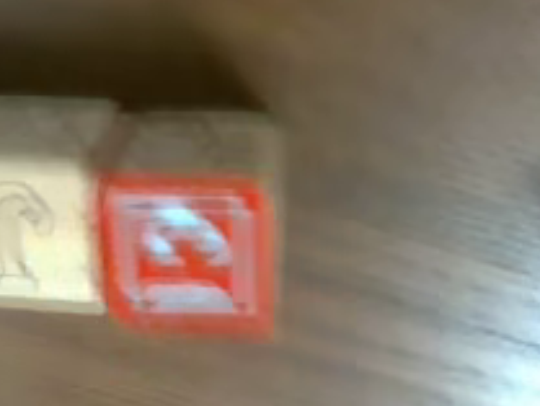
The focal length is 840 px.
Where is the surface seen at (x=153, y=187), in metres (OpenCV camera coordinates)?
(-0.020, -0.003, 0.139)

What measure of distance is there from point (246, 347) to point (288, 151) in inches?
1.96

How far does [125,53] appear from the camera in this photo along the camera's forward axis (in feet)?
0.529

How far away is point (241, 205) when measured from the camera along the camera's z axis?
14.0 centimetres

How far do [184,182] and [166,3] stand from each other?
3.8cm

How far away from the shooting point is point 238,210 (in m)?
0.141

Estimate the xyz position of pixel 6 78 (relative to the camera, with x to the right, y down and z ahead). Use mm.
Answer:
(-53, -25, 165)

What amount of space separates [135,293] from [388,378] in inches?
2.81

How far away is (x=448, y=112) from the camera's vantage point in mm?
164

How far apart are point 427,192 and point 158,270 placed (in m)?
0.058

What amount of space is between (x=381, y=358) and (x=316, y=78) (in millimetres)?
67

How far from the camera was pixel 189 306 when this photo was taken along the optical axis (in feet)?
0.490

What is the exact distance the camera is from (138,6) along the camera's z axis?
0.157m

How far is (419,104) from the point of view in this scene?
16.3 cm

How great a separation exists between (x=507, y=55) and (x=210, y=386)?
0.099 m

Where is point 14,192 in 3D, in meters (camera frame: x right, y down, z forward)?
(-0.045, -0.002, 0.142)

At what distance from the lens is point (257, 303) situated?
0.149 meters

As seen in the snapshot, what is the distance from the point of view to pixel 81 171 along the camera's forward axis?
140 millimetres
